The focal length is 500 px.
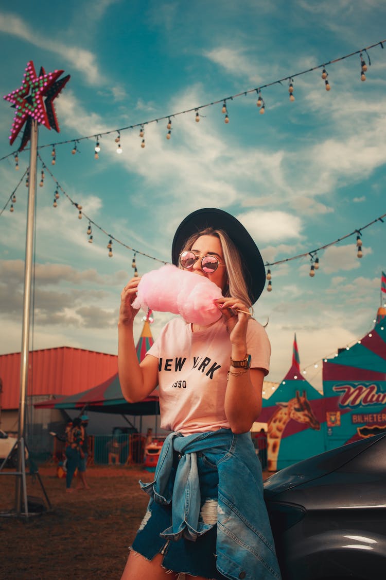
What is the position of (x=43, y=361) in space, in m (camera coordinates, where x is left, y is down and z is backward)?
(7.96, 3.78, -26.50)

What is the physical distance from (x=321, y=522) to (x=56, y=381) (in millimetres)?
25507

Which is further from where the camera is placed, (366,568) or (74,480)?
(74,480)

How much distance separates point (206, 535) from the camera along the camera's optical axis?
172 cm

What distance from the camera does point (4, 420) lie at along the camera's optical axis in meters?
27.0

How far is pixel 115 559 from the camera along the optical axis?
550 centimetres

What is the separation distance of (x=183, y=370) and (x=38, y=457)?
71.3 feet

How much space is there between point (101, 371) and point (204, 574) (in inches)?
1063

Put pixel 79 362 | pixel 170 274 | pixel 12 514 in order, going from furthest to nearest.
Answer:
1. pixel 79 362
2. pixel 12 514
3. pixel 170 274

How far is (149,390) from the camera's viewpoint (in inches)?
87.0

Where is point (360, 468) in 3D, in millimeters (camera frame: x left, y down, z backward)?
(-646, 691, -1927)

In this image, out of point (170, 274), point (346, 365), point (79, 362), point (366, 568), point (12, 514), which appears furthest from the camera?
point (79, 362)

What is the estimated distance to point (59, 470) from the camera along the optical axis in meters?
15.4

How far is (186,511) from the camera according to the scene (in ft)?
5.59

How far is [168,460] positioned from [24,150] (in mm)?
7448

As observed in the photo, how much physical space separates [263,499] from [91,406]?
18.8 m

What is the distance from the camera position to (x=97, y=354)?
28.0 meters

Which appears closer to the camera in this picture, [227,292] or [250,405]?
[250,405]

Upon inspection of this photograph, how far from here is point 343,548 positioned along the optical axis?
1.72m

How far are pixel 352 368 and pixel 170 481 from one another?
37.2 feet

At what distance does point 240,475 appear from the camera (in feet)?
5.70

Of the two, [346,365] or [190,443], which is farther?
[346,365]

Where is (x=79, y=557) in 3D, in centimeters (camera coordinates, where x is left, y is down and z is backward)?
(127, 298, -556)
